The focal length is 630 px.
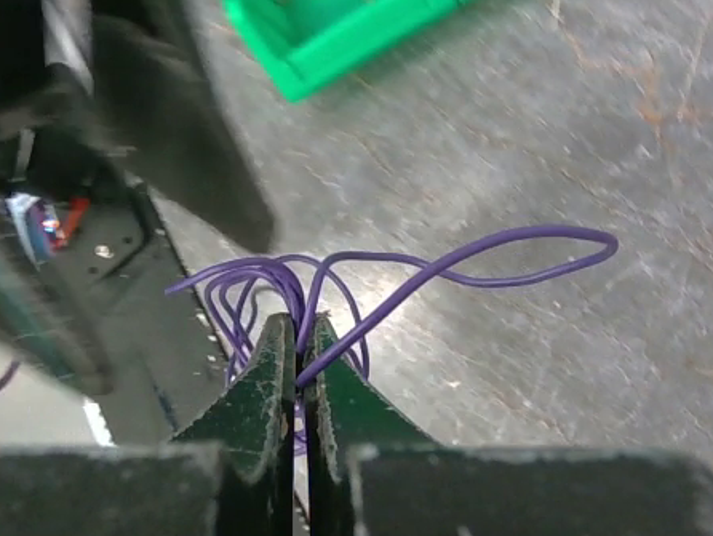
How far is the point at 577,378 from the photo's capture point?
346 mm

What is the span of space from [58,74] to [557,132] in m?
0.28

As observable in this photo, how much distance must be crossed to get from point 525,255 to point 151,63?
25.5 centimetres

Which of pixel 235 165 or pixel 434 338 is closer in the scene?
pixel 235 165

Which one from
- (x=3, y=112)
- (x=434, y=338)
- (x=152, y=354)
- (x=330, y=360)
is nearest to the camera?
(x=330, y=360)

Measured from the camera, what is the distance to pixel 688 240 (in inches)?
13.17

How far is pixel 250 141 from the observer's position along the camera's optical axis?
1.460 feet

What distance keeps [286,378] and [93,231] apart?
42.1 centimetres

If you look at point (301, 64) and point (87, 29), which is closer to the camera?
point (87, 29)

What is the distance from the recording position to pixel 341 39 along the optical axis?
380 mm

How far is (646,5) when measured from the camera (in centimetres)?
35.6

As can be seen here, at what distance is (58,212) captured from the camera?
0.49m

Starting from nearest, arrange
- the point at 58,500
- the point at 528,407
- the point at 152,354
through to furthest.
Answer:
the point at 58,500 < the point at 528,407 < the point at 152,354

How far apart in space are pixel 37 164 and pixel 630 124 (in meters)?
0.40

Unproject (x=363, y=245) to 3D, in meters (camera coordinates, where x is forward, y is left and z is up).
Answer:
(0.402, -0.004, 0.014)

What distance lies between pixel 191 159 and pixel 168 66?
0.03m

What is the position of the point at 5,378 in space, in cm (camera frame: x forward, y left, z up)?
(50.5, 29.6, -9.3)

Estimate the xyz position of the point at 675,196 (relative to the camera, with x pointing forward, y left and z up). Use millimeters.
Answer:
(339, -167, 38)

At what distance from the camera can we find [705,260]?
0.33 meters

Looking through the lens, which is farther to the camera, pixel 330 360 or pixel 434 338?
pixel 434 338

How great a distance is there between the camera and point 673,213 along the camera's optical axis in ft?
1.11

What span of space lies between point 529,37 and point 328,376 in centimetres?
33.4

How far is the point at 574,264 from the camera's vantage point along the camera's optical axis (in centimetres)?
35.0
